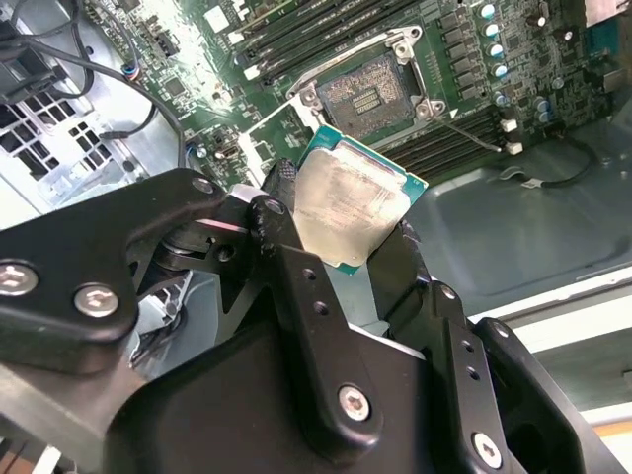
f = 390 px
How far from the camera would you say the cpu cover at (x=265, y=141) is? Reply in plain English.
Measured from the camera, the cpu cover at (x=265, y=141) is 30.9 cm away.

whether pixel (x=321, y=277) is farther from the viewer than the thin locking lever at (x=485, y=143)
No.

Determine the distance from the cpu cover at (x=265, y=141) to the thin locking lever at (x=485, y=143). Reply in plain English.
distance from the cpu cover at (x=265, y=141) to the thin locking lever at (x=485, y=143) is roughly 17.1 cm

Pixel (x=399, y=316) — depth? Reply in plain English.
Pixel (x=399, y=316) appears at a camera distance of 12.5 cm.

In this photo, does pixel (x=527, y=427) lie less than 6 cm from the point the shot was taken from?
No.

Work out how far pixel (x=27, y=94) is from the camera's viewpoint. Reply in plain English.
Pixel (x=27, y=94) has a depth from the camera of 21.9 cm.

